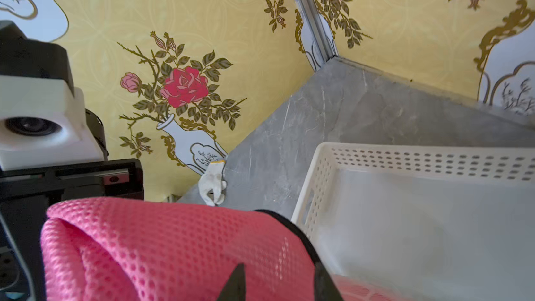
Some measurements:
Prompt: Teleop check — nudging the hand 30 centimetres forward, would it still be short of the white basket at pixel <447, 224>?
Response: no

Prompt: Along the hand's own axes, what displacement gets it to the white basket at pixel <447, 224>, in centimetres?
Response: 27 centimetres to the right, 17 centimetres down and 20 centimetres forward

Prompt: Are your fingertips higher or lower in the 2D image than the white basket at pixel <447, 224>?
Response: lower

